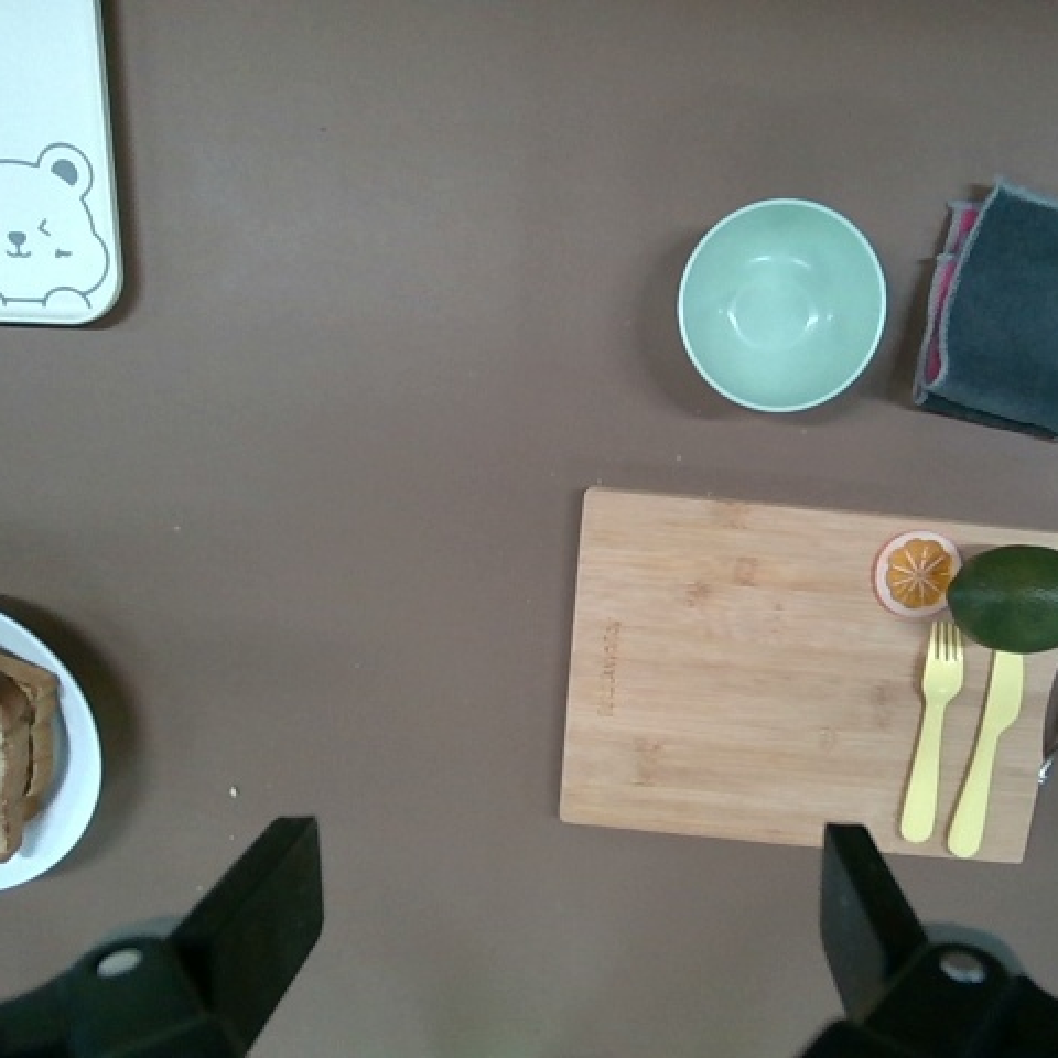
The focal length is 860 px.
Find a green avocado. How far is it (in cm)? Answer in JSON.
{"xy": [1019, 596], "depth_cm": 49.8}
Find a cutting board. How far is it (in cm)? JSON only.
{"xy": [746, 704], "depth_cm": 57.5}
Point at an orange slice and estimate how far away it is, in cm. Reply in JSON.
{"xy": [918, 567], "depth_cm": 55.1}
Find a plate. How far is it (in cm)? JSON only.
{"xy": [49, 836], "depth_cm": 59.8}
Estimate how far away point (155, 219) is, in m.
0.543
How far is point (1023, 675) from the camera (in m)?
0.565
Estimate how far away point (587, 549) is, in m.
0.559
